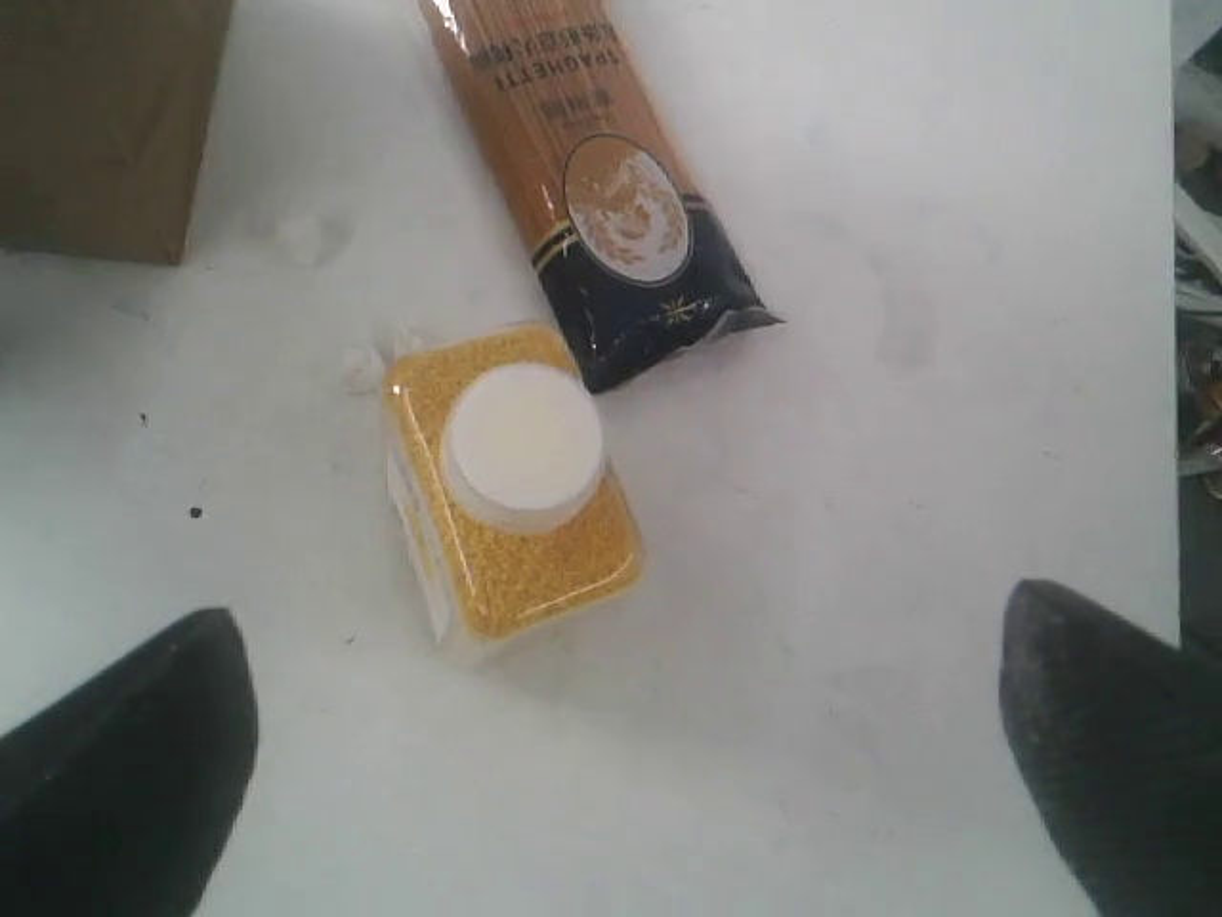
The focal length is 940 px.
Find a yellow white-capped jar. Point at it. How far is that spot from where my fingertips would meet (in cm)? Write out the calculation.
Where the fingertips would meet: at (621, 681), depth ≈ 12.0 cm
Yellow white-capped jar: at (512, 501), depth ≈ 22.2 cm
Forward = object depth − fingertip depth = 22.2 − 12.0 = 10.2 cm
Right of the fingertips ≈ -2.4 cm
Down from the fingertips ≈ -1.4 cm
Straight-line distance = √(forward² + right² + down²) = √(10.2² + (-2.4)² + (-1.4)²) = 10.6 cm
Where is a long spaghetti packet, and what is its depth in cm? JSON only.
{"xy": [573, 174], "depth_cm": 40.6}
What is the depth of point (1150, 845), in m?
0.09
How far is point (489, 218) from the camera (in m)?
0.42
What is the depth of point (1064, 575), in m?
0.43
